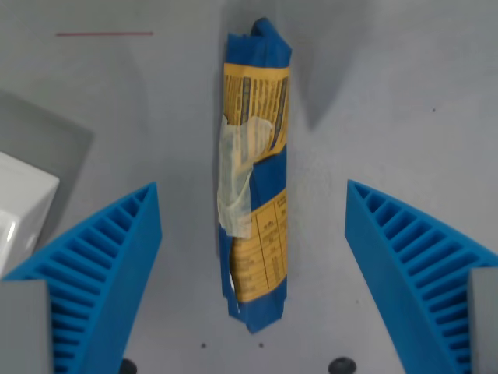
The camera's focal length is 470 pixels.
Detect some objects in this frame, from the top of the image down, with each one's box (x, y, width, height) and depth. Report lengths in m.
blue and yellow packet: [219, 19, 72, 314]; 0.236 m
white box: [0, 152, 59, 125]; 0.229 m

